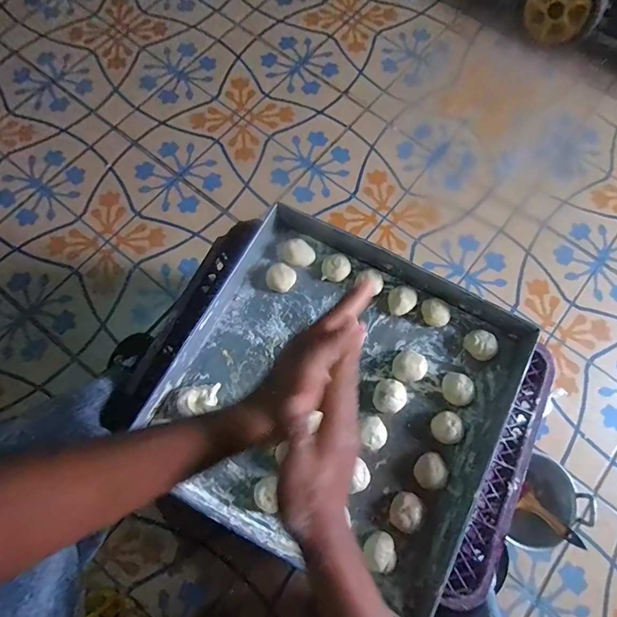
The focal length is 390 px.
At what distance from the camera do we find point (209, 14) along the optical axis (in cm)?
120.7

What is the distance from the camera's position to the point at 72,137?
105.9cm

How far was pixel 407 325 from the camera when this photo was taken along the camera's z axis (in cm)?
61.9

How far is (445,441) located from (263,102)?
1004 mm

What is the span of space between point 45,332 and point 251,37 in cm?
98.9

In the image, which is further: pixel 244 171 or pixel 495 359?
pixel 244 171

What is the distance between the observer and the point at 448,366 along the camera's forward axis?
59.6 centimetres

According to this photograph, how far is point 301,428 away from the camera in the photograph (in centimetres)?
27.5

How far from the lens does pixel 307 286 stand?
63.9cm

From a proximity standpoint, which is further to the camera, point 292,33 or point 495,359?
point 292,33

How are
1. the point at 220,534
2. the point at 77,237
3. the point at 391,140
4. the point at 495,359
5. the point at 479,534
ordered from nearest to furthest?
the point at 479,534
the point at 495,359
the point at 220,534
the point at 77,237
the point at 391,140

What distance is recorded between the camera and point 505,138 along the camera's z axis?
1105 millimetres

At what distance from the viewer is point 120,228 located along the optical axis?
99.2 centimetres

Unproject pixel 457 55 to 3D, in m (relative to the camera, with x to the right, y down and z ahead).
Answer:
(0.455, -0.763, 1.193)

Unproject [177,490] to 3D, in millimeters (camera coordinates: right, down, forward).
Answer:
(-177, 247, 516)

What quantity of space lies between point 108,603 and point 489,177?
1.317m

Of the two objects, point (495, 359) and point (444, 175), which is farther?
point (444, 175)

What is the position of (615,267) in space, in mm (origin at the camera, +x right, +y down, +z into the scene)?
(779, -102, 947)

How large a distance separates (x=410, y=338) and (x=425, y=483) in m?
0.216

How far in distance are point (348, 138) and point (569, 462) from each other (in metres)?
0.956

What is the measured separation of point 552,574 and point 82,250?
4.144ft

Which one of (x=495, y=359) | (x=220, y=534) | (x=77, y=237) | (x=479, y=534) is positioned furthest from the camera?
(x=77, y=237)

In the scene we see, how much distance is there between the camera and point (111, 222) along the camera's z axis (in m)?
0.987
